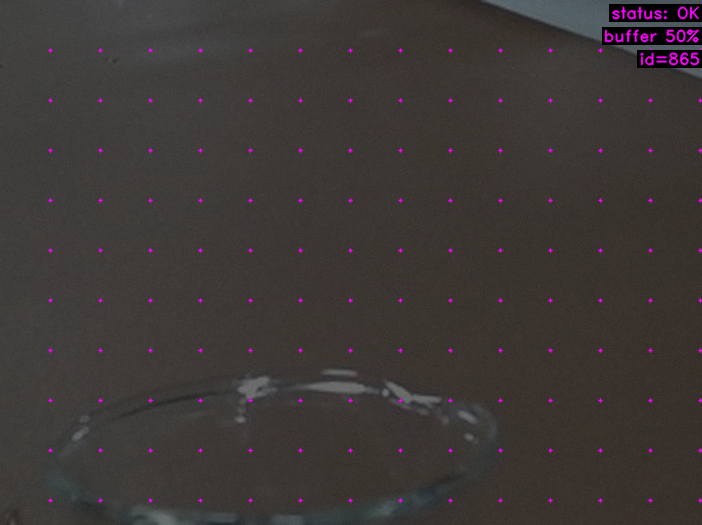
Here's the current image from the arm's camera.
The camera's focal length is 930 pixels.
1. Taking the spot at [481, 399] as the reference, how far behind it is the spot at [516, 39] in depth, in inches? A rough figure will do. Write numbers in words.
Eleven inches.
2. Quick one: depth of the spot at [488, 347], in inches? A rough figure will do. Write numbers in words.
Nine inches.
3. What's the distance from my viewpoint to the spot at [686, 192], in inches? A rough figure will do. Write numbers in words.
Twelve inches.
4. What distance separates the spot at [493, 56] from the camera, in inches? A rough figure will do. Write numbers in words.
Eighteen inches.
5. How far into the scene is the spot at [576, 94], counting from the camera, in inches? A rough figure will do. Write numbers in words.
Sixteen inches.
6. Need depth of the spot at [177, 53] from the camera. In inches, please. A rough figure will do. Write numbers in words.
Nineteen inches.
